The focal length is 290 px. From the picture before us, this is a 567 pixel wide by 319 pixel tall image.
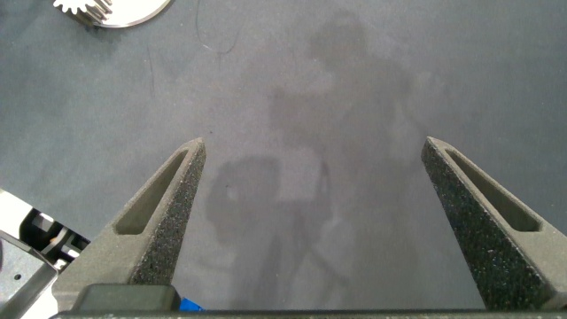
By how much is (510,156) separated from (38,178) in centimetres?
50.7

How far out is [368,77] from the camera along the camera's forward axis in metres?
0.311

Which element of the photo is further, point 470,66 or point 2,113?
point 470,66

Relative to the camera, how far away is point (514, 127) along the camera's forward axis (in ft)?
1.087

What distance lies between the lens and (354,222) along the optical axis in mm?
314

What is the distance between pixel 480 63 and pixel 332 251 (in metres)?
0.270

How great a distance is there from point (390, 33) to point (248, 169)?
213mm

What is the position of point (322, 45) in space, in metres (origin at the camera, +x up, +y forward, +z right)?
(0.121, 0.304, 0.038)

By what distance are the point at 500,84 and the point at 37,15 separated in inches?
19.33

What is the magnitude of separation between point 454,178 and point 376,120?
0.222 meters

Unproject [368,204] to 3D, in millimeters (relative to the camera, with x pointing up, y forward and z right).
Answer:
(-48, 315, 88)

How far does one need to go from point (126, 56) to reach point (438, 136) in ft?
1.119

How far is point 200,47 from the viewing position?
0.957 ft

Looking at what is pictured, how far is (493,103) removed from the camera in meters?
0.327

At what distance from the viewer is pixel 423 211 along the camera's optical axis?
322 mm

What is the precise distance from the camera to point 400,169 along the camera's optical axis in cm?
31.8

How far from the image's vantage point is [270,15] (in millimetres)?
298

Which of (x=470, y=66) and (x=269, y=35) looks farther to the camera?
(x=470, y=66)

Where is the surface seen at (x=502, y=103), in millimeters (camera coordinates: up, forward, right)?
(65, 329, 248)

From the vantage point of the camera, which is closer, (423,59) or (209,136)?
(209,136)

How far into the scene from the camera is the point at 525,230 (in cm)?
8.2
